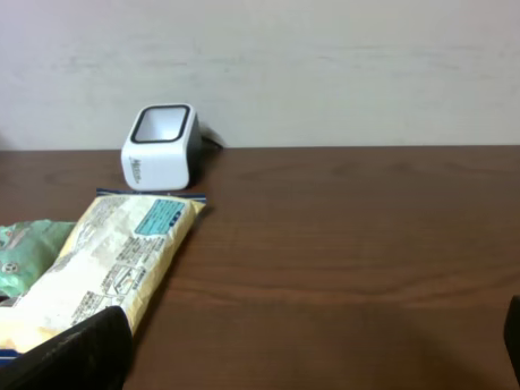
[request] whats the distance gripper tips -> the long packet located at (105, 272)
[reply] about 0.288 m
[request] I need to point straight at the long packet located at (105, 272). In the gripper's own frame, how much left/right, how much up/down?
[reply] 0.180 m to the left and 0.117 m down
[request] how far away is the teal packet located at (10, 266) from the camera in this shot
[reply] about 0.328 m
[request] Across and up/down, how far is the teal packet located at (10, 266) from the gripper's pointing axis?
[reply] 0.271 m to the left and 0.118 m down
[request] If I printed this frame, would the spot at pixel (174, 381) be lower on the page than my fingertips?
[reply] yes
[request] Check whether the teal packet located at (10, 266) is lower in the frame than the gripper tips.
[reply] no
